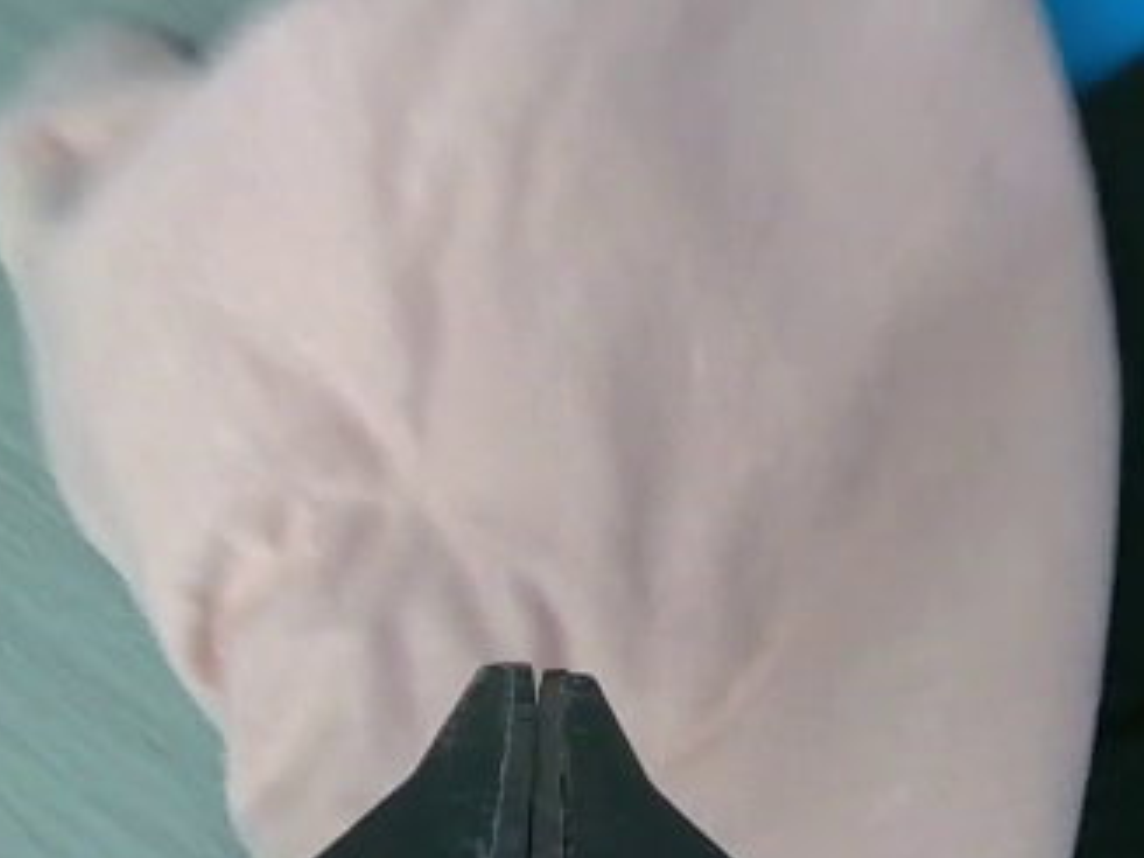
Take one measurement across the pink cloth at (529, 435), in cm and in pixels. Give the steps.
Actual size: about 20.5 cm
Opposite edges: (75, 504), (1110, 348)
Size in the image = sqrt((1110 - 75)^2 + (504 - 348)^2) = 1047 px
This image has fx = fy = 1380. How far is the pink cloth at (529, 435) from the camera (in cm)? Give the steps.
Distance = focal length * actual size / size in the image = 1380 * 20.5 / 1047 = 27.0 cm
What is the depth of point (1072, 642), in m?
0.24
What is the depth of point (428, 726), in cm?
26.4
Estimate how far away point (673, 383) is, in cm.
25.1
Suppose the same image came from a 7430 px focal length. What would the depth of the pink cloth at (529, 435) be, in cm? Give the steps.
Distance = focal length * actual size / size in the image = 7430 * 20.5 / 1047 = 145.5 cm
